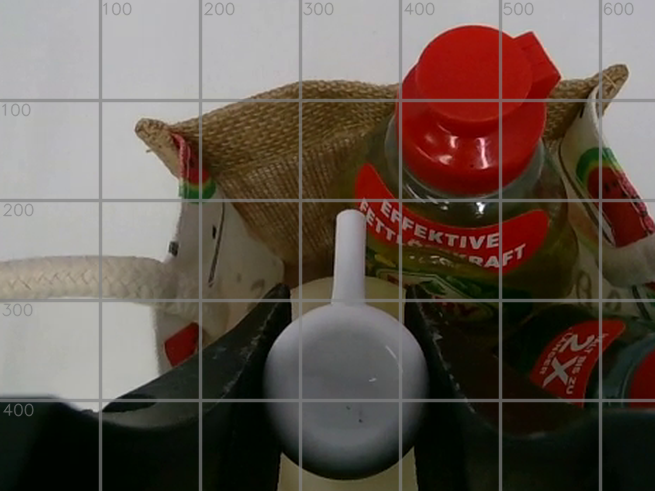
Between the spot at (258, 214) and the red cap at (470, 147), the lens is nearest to the red cap at (470, 147).
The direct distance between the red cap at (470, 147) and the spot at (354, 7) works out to two hundred eighty-five millimetres.
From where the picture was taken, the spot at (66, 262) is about one hundred thirty-six millimetres away.
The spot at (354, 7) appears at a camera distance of three hundred fifty-one millimetres.
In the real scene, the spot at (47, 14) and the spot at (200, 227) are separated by three hundred thirteen millimetres, point to point.
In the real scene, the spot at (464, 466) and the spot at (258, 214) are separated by one hundred fifty millimetres, point to point.
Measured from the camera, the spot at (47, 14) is three hundred eighty-six millimetres away.
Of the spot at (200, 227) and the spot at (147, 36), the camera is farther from the spot at (147, 36).
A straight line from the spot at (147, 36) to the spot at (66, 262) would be two hundred seventy-eight millimetres long.
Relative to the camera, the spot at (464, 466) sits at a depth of seventy-two millimetres.
